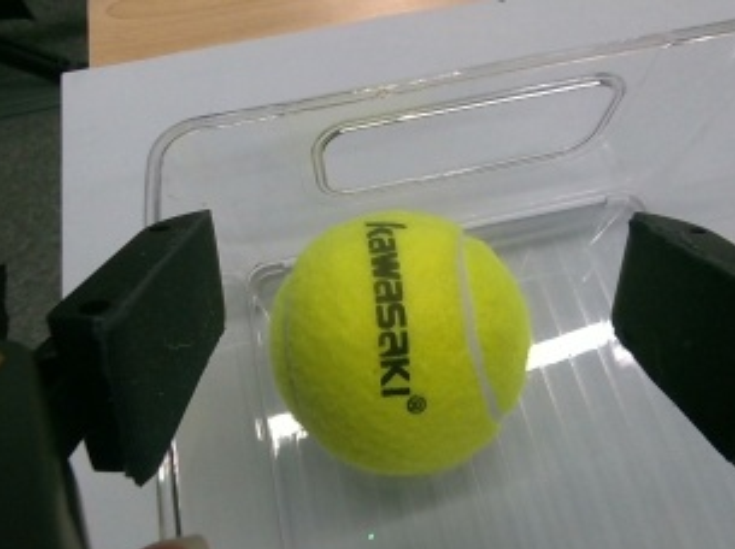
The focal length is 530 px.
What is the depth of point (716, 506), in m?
0.154
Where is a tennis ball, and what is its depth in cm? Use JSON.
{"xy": [401, 331], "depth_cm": 10.9}
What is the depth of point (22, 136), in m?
1.057
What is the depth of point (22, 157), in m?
1.035
